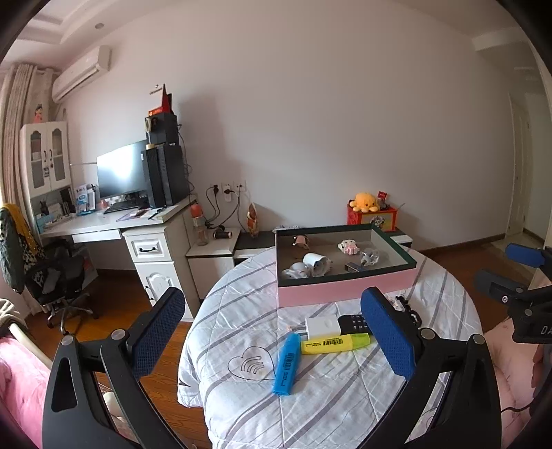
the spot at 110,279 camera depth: 165.9 cm
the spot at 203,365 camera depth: 24.7 cm
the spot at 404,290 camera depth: 34.8 cm
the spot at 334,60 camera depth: 113.2 cm
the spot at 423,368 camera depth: 4.4 cm
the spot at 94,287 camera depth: 150.7 cm
